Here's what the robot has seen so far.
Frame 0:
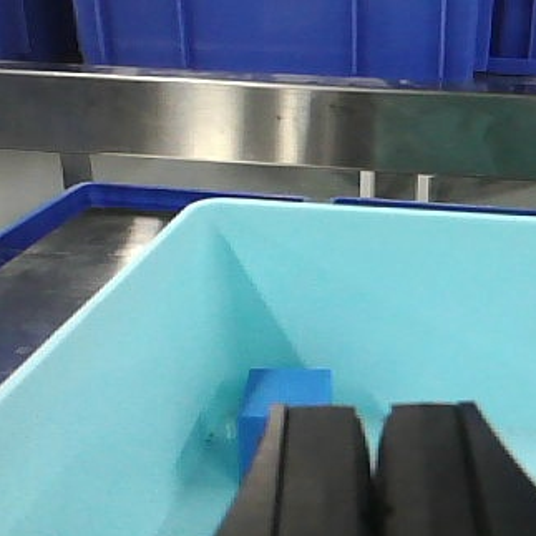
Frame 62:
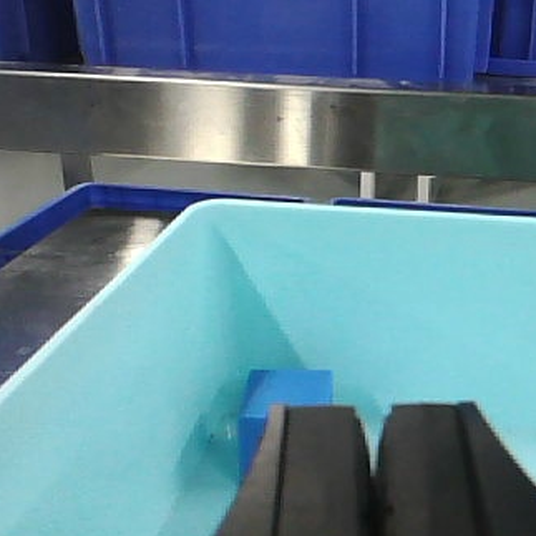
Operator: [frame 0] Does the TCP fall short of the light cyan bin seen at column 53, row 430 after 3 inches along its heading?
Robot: yes
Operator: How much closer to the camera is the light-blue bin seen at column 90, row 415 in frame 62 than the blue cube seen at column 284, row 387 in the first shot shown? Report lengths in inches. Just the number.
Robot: 2.8
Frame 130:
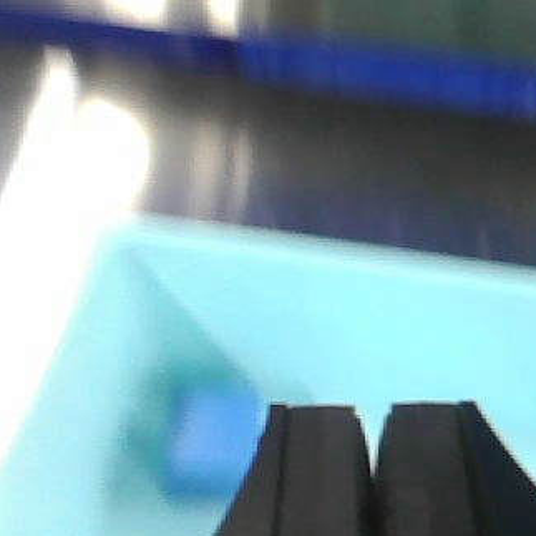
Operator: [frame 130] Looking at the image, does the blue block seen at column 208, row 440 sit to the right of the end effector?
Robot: no
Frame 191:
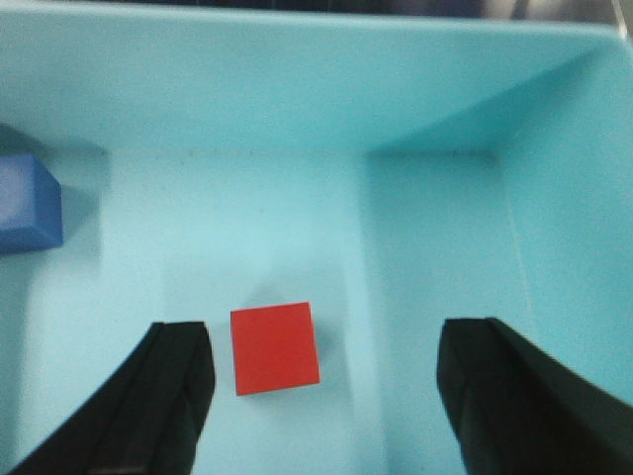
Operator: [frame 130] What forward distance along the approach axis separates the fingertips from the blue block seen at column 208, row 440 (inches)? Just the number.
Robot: 6.7
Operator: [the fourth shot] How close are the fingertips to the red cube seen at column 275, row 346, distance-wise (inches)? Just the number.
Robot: 3.6
